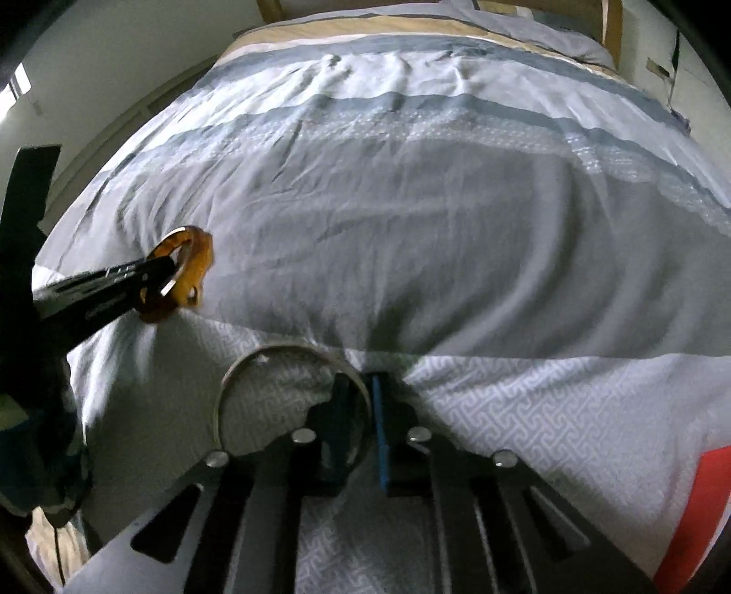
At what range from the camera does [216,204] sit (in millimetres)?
176

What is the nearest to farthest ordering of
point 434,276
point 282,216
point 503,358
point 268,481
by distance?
1. point 268,481
2. point 503,358
3. point 434,276
4. point 282,216

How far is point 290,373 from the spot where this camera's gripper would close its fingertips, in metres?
0.037

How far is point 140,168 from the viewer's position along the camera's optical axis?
279 millimetres

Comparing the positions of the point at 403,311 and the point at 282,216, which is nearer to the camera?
the point at 403,311

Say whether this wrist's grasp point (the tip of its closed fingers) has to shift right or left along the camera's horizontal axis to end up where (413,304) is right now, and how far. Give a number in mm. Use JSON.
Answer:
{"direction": "right", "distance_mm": 20}

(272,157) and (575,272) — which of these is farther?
(272,157)

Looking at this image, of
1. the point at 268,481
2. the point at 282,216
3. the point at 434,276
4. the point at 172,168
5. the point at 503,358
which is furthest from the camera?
the point at 172,168

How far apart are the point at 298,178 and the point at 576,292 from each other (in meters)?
0.175

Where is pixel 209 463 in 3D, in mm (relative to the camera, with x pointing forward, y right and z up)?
(60, -42, -43)

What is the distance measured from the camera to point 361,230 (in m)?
0.137

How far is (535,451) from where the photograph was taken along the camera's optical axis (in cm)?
7.8

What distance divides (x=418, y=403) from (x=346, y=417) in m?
0.027

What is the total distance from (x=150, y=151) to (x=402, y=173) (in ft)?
1.473

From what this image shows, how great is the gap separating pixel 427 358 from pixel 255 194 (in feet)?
0.496

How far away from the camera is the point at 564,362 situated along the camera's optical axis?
0.091m

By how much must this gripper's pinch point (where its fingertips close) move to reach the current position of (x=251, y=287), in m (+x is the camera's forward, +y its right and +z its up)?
(0.003, -0.056, 0.046)

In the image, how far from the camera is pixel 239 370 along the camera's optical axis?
0.113m

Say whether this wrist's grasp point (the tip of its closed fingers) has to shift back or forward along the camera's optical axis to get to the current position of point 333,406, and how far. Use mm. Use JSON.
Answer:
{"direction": "back", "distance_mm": 41}

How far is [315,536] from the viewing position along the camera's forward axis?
77 mm

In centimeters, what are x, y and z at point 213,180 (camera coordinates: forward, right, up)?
(19.7, -12.6, 10.8)

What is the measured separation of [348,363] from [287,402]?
0.097 feet

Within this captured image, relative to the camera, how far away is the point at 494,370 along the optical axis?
9.5cm

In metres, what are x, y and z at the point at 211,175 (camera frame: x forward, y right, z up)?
(0.204, -0.134, 0.117)

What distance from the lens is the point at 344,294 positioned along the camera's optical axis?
12.1cm

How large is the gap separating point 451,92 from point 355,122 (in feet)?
0.419

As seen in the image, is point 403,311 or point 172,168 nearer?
point 403,311
